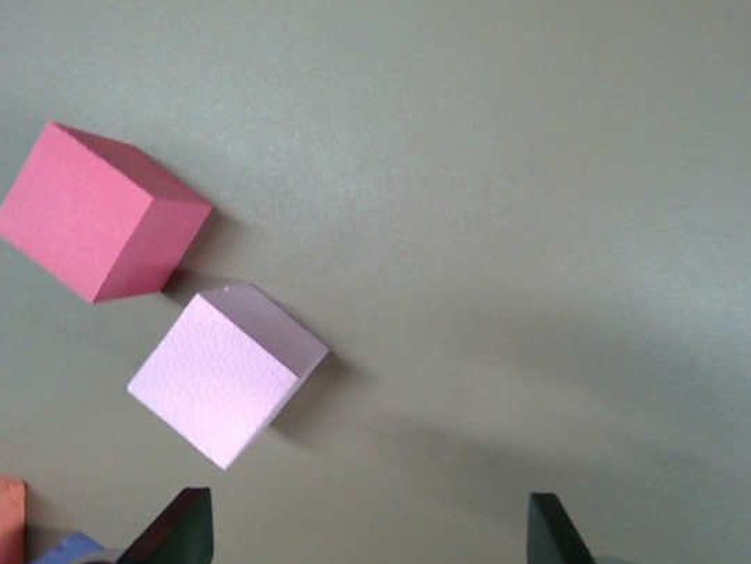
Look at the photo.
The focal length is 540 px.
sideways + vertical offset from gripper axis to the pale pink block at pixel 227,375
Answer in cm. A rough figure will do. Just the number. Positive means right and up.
(-7, 3)
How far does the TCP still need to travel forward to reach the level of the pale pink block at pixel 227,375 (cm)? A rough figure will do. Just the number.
9
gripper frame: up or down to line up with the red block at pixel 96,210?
up
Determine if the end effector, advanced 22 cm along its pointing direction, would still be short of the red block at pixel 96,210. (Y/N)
N.
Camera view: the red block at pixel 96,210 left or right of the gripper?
left
